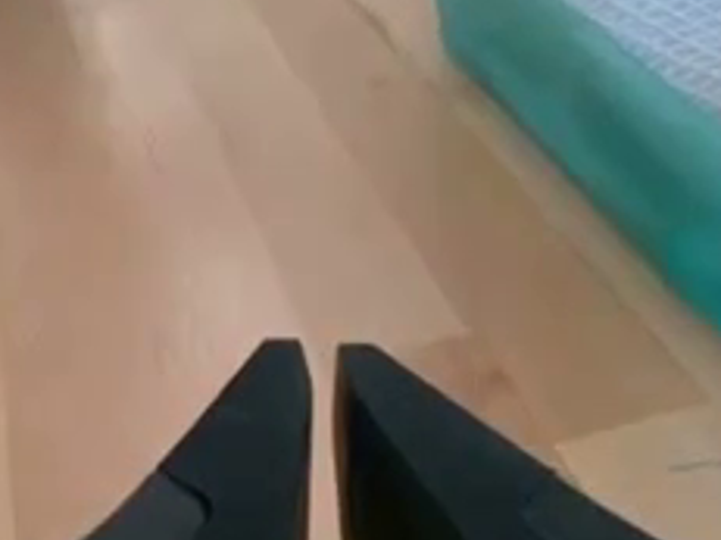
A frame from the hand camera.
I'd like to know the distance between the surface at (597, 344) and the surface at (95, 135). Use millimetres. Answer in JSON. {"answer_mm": 233}
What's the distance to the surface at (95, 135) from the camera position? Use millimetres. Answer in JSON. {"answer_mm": 431}
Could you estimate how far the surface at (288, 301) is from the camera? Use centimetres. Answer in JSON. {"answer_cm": 33.7}
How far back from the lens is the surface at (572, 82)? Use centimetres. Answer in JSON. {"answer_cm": 35.3}
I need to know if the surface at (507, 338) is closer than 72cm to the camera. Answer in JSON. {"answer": true}
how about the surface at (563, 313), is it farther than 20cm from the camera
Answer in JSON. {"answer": true}
